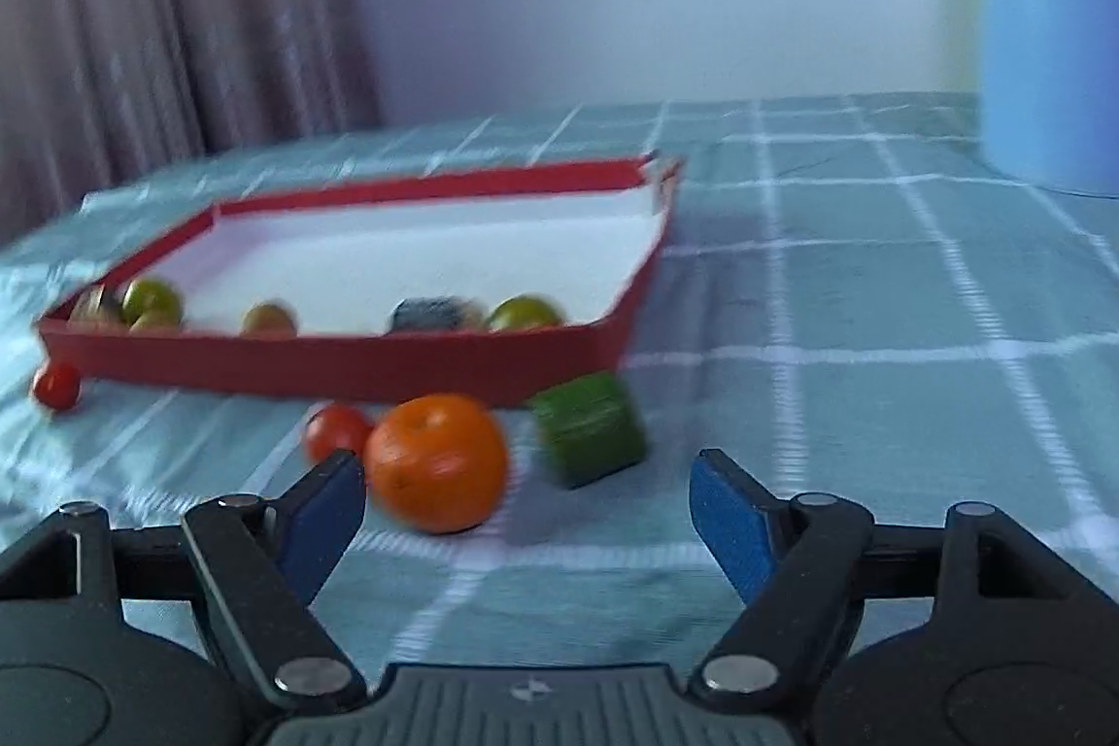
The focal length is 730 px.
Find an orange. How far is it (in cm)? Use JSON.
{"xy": [440, 463], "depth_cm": 19.8}
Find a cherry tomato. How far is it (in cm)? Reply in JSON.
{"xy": [333, 431], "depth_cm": 23.3}
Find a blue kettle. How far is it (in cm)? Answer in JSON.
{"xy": [1071, 21], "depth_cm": 33.2}
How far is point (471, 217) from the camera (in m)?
0.437
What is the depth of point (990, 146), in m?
0.426
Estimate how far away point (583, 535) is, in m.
0.197
